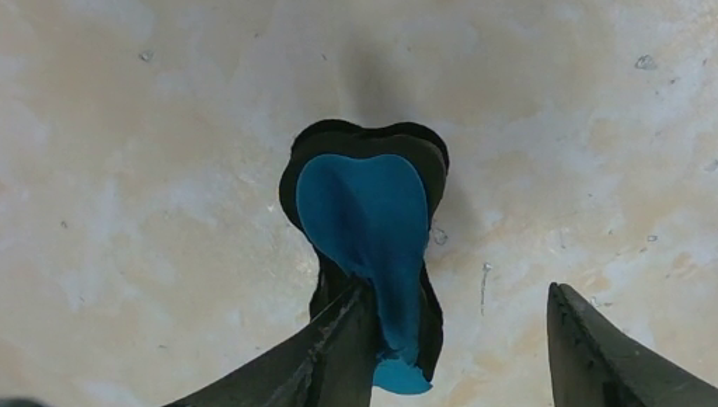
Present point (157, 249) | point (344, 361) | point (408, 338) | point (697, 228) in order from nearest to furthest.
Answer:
point (344, 361), point (408, 338), point (697, 228), point (157, 249)

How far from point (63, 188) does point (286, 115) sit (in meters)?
0.077

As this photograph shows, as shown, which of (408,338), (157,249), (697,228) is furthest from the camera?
(157,249)

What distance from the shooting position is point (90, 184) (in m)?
0.205

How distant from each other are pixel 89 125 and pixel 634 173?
16.5cm

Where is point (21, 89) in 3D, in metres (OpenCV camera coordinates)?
(-0.097, -0.033, 0.197)

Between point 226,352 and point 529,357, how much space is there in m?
0.106

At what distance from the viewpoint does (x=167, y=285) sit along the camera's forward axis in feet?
0.703

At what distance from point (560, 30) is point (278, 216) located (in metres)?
0.102

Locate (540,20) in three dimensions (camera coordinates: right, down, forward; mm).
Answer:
(50, -50, 162)

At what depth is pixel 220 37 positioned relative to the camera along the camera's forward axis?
0.592 ft

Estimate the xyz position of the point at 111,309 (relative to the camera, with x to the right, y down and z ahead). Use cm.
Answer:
(-8.3, 3.6, 22.2)

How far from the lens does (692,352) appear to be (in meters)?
0.190

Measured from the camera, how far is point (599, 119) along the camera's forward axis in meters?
0.169

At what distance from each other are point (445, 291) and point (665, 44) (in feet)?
0.330

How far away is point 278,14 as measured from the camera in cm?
17.5

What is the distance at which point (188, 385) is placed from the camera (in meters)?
0.229

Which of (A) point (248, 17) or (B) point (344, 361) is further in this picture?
(A) point (248, 17)

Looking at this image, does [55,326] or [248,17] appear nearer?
[248,17]

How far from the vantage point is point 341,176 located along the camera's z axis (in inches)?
5.58

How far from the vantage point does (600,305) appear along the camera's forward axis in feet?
0.622

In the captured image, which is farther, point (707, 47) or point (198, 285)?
point (198, 285)

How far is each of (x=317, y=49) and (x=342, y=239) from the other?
0.202ft
